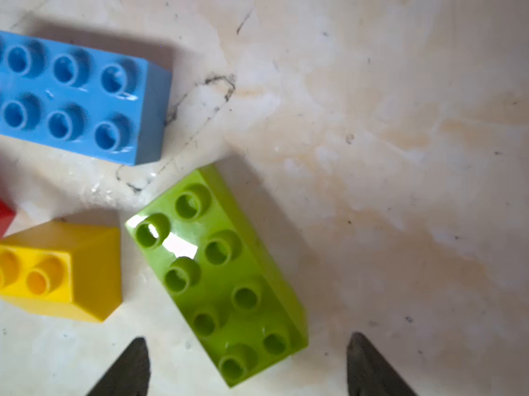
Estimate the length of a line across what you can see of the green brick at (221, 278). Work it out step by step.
Real size ≈ 6.2 cm
Edges: (167, 191), (275, 363)
Size in the image = √((275 - 167)² + (363 - 191)²) = 203 px
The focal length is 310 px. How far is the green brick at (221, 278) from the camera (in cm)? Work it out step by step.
Distance from the camera = focal length · real size / size in the image = 310 · 6.2 / 203 = 9.5 cm
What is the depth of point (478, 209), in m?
0.104
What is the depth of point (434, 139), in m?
0.103
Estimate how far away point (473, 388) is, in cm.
11.1
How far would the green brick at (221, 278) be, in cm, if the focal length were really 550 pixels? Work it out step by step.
Distance from the camera = focal length · real size / size in the image = 550 · 6.2 / 203 = 16.8 cm
